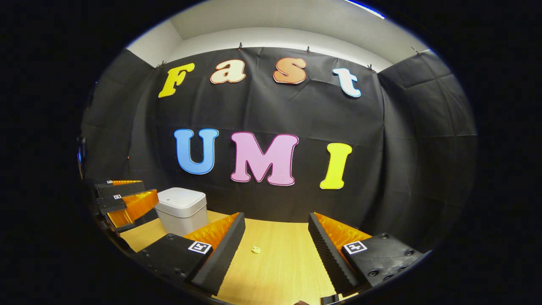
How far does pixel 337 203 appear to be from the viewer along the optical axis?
0.79 m

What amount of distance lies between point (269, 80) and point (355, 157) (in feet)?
2.54

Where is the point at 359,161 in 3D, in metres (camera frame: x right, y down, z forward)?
(0.558, 0.036, 0.746)

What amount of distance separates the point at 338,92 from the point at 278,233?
3.557 feet

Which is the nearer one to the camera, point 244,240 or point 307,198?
point 244,240

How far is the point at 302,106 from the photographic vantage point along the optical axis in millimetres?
733

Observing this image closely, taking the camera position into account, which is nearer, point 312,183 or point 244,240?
point 244,240

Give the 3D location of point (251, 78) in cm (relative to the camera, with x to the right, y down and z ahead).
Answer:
(-13.9, -56.7, 72.2)

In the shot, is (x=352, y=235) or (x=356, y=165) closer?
(x=352, y=235)

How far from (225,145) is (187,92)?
520mm

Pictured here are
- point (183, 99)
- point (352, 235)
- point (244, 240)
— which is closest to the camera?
point (352, 235)

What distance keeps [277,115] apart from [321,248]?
748 mm

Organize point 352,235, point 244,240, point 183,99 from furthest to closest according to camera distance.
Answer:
point 183,99
point 244,240
point 352,235

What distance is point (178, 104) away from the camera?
68.9 cm

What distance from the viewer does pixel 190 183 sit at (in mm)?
782

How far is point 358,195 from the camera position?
0.77 metres

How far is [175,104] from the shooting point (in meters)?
0.69

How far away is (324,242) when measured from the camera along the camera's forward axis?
3.21 inches

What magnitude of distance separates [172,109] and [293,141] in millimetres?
866

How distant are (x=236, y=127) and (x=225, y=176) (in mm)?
340

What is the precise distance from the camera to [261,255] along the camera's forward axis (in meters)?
0.50

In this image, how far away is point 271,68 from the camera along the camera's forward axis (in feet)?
2.37

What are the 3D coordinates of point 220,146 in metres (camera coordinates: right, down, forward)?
(-0.313, -0.067, 0.757)
